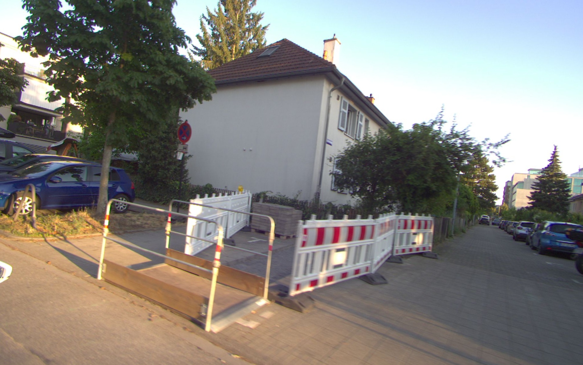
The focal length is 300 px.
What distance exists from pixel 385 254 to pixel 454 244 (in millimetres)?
9693

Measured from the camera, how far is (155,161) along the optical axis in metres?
13.5

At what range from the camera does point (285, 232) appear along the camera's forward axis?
8386 millimetres

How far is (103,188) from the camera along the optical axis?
7.61m

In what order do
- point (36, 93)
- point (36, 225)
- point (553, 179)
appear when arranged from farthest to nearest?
point (553, 179)
point (36, 93)
point (36, 225)

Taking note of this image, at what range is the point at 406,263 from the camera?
24.4ft

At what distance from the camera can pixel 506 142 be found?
27.2 ft

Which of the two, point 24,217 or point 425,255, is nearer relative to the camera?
point 24,217

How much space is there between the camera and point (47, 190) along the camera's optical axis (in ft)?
25.4

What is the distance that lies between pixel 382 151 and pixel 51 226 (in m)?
8.29

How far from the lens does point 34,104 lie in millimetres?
30941

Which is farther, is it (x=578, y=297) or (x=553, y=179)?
(x=553, y=179)

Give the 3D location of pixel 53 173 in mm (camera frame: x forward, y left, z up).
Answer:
(7950, 6357, 440)

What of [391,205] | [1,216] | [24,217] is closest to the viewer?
[24,217]

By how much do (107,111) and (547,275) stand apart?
12.4m

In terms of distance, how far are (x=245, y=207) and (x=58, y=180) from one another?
4.95 metres

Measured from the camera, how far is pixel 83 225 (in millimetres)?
6745

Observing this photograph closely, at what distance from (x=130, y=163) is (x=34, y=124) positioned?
24.6m

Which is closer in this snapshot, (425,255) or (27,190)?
(27,190)

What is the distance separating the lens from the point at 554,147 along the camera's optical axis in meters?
46.8

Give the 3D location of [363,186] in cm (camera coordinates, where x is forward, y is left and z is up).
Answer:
(922, -216, 13)

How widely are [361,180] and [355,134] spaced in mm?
6468

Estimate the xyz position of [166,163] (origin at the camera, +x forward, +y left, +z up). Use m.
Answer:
(13.30, 5.63, 1.17)
